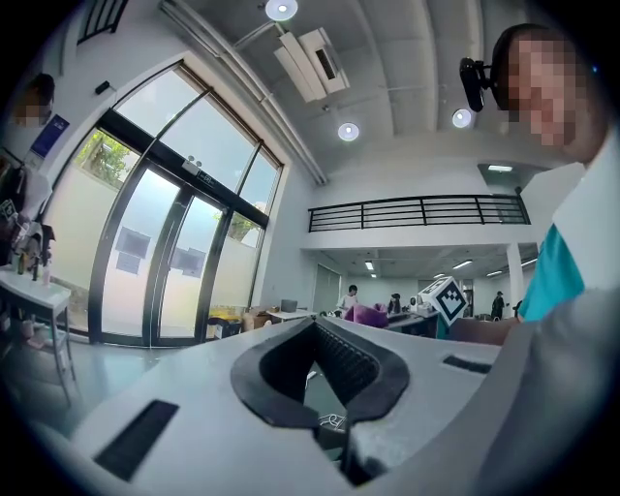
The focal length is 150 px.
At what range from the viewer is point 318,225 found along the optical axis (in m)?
4.099

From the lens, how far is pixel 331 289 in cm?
638.6

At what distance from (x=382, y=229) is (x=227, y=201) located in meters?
3.267

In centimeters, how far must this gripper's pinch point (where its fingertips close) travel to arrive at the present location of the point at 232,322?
257.0

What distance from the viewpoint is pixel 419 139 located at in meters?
3.395

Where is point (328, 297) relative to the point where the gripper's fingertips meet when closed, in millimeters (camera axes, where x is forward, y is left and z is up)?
(5945, -764, -2217)

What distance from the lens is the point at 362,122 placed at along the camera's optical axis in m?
3.399

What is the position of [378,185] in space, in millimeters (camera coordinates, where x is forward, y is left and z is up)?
(3655, -1856, 1655)

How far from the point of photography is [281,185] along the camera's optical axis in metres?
3.478

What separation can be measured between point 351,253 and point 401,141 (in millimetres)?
4086

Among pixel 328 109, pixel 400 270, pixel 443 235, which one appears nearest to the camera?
pixel 443 235

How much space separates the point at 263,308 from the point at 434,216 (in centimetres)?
419.3

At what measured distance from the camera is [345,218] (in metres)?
3.780

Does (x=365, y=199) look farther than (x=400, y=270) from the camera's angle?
No

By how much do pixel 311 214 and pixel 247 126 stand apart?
9.412 ft

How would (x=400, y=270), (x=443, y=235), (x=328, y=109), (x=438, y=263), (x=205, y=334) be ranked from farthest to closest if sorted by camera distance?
(x=400, y=270), (x=438, y=263), (x=328, y=109), (x=443, y=235), (x=205, y=334)

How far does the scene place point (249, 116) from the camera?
2401 millimetres

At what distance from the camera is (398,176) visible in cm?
345.5

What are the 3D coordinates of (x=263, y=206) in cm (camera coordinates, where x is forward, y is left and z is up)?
(329.7, 110.9, 91.2)

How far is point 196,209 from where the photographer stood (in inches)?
75.40

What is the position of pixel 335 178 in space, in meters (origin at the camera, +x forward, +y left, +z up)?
(4.404, -0.791, 2.140)

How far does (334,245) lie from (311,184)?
232.7 centimetres

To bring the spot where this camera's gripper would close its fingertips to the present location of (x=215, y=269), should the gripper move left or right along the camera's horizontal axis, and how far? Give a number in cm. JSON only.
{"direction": "left", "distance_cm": 158.9}

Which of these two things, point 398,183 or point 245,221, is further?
point 398,183

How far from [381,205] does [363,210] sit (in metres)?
0.463

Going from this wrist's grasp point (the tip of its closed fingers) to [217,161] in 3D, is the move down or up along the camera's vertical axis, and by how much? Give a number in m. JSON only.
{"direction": "up", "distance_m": 1.595}

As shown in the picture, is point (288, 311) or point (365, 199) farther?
point (365, 199)
